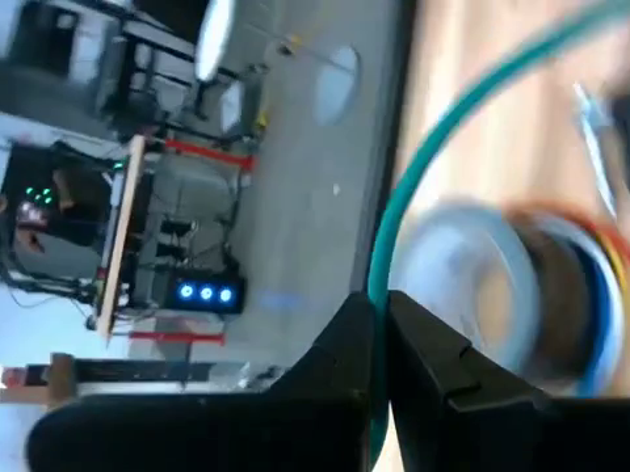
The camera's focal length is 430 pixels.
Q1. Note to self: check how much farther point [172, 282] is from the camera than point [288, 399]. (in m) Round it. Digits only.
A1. 2.5

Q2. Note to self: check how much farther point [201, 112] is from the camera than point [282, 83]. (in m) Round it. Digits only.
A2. 1.0

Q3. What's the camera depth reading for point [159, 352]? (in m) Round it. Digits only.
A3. 3.3

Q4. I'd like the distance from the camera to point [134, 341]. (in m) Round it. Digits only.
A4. 3.1

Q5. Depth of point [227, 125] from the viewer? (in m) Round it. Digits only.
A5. 3.2

